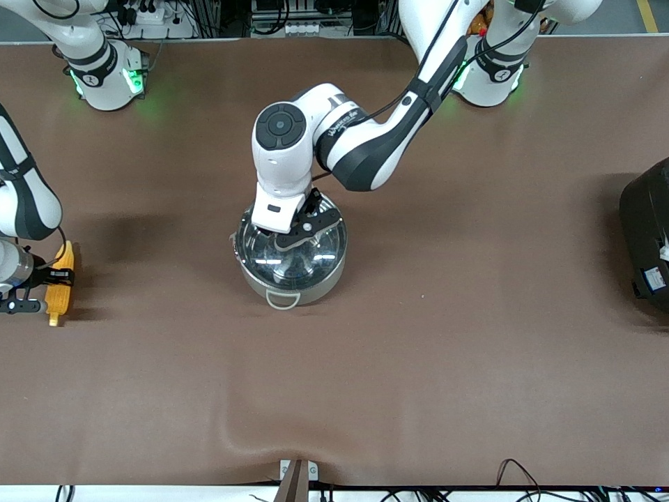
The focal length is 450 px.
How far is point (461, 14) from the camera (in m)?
0.602
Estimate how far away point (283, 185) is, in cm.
68.8
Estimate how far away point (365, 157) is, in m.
0.622
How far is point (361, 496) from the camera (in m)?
0.948
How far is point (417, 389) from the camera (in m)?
1.005
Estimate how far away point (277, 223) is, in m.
0.722
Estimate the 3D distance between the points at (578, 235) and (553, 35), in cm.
64.0
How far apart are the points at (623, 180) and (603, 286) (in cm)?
30.3
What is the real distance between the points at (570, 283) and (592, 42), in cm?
75.8
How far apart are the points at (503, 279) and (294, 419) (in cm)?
59.3
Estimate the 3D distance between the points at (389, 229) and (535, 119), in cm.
52.7
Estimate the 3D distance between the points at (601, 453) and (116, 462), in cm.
102.5
